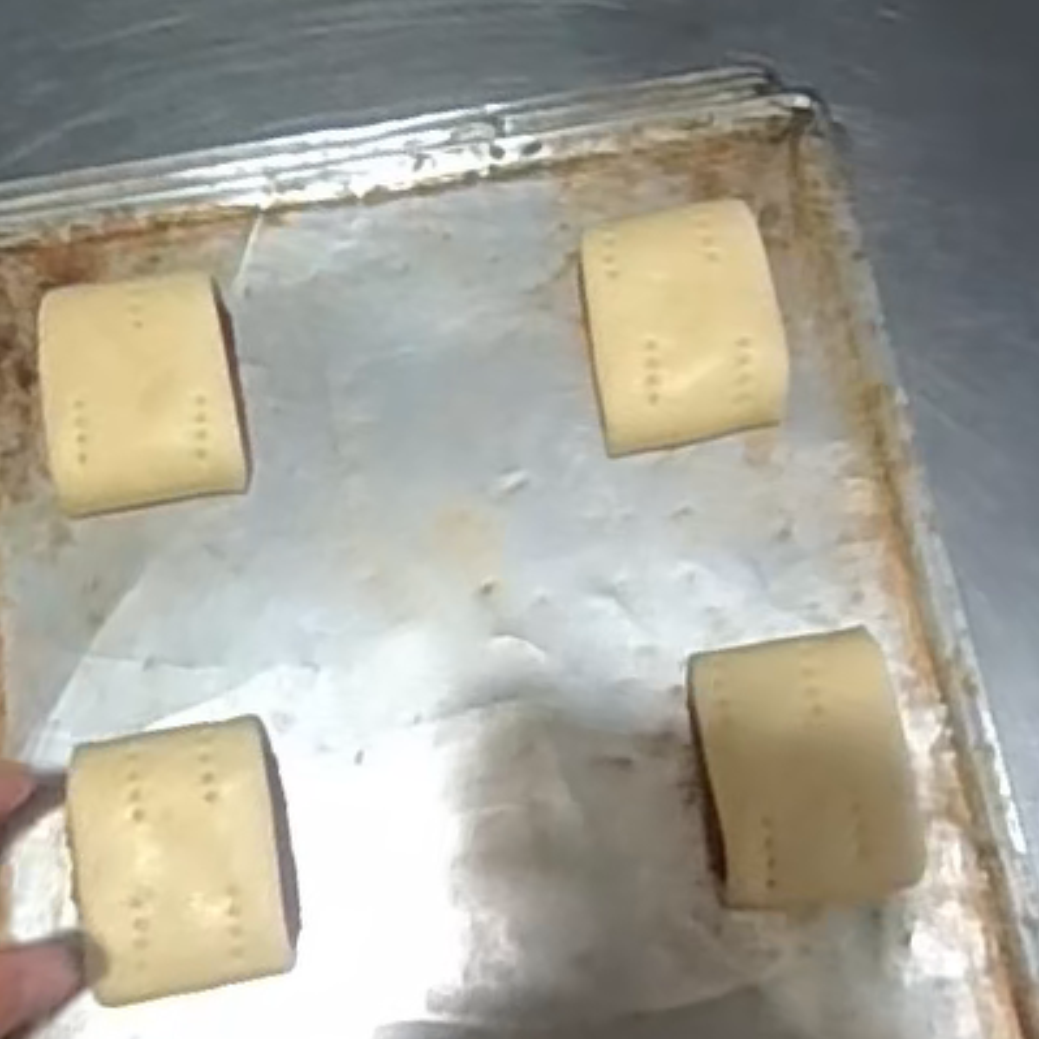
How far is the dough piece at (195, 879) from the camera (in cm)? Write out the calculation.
Edge pixels: (158, 731), (202, 993)
Physical span ≈ 8.1 cm
Span in the image = √((202 − 158)² + (993 − 731)²) = 266 px
Focal length ≈ 1460 px
Depth = focal length × physical span / span in the image = 1460 × 8.1 / 266 = 44.5 cm
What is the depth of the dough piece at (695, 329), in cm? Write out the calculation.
Edge pixels: (663, 209), (707, 442)
Physical span ≈ 7.9 cm
Span in the image = √((707 − 663)² + (442 − 209)²) = 237 px
Depth = focal length × physical span / span in the image = 1460 × 7.9 / 237 = 48.7 cm
